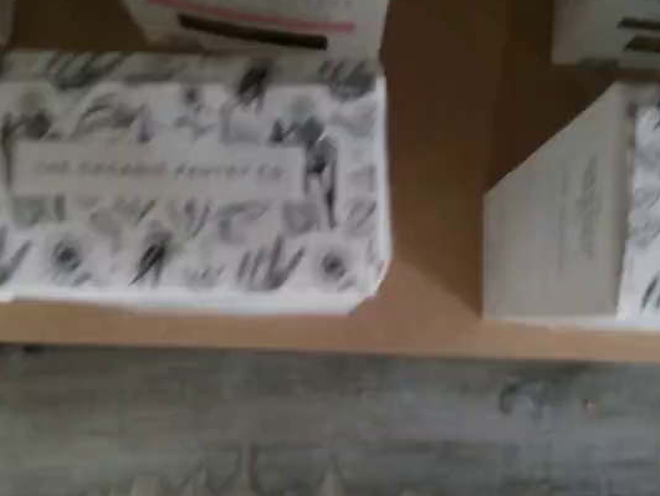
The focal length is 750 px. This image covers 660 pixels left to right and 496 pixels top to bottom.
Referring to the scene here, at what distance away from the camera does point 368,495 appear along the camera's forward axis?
438 millimetres

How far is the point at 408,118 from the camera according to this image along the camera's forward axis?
0.395m

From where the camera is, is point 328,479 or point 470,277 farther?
point 328,479

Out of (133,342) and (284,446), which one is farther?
(284,446)

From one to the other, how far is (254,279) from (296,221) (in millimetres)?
19

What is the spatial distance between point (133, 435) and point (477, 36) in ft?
0.974

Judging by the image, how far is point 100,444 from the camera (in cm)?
43.8

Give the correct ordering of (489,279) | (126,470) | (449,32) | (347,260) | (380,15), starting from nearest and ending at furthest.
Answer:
(347,260)
(380,15)
(489,279)
(449,32)
(126,470)

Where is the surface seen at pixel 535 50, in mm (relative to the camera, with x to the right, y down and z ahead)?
(108, -104, 401)

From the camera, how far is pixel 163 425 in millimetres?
441

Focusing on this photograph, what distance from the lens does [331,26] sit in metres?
0.340

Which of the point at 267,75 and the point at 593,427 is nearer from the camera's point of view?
the point at 267,75

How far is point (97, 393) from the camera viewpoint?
0.443 meters

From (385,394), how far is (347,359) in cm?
3.1

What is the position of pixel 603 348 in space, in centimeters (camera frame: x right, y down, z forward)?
(13.9, 5.1, 38.1)

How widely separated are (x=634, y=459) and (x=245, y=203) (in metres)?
0.346

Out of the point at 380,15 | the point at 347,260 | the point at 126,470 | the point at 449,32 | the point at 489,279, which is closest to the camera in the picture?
the point at 347,260

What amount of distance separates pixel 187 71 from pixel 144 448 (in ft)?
0.964

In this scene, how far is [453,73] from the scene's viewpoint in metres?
0.398

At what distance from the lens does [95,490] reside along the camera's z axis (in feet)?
1.426

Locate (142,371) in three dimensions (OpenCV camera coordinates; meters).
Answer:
(-0.112, 0.073, 0.445)

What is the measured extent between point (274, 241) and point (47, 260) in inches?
2.38

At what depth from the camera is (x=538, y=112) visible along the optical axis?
39.7cm
